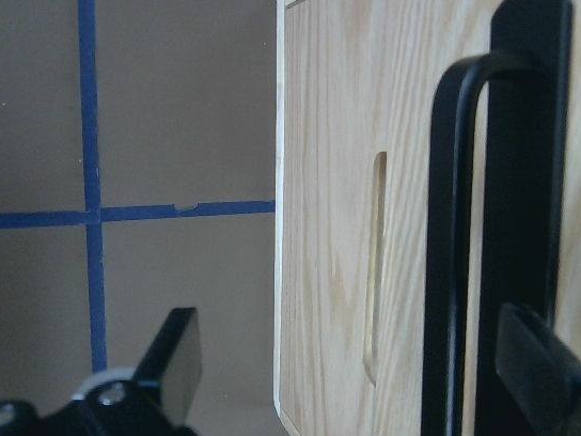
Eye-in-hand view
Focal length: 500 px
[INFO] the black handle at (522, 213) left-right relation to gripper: Right.
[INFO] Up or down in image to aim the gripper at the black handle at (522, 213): Up.
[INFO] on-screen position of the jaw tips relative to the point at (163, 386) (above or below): Above.
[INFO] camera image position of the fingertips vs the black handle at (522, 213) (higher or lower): Lower.
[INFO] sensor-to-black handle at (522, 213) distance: 17 centimeters.
